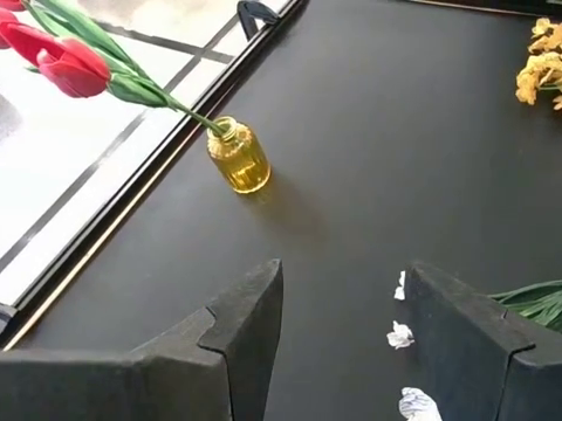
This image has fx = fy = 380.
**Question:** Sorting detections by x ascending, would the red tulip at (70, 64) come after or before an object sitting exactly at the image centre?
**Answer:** before

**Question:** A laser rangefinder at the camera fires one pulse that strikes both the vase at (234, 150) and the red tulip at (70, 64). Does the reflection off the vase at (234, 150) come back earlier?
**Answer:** no

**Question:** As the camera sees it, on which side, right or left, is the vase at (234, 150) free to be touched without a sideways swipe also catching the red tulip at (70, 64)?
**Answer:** right

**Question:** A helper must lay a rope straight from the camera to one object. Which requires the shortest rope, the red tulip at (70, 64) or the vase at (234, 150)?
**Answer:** the red tulip

